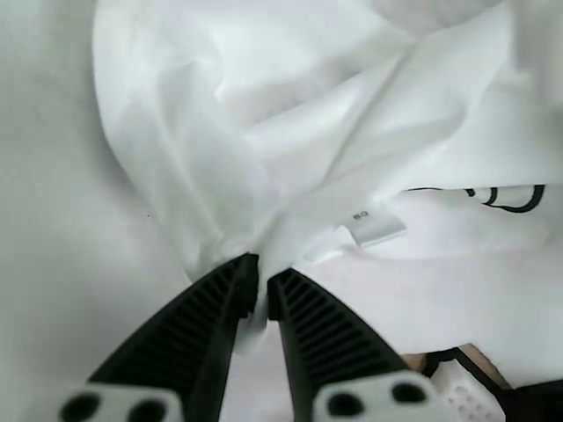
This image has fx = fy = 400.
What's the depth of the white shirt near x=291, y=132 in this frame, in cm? 15.6 cm
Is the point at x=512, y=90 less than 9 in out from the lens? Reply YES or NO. YES
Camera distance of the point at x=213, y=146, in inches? 5.9 in
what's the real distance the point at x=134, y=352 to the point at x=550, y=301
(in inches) 8.6 in
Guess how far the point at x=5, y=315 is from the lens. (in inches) 8.2 in
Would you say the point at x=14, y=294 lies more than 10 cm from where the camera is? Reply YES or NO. YES
